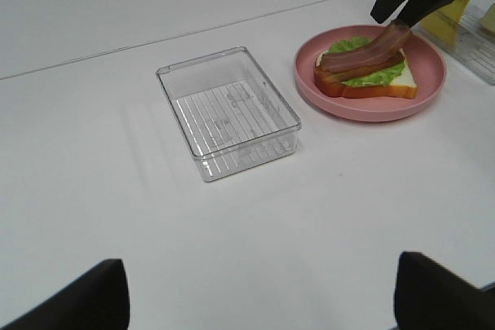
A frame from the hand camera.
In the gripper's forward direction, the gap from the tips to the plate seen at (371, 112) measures 404 millimetres.
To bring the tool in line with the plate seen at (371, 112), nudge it right.
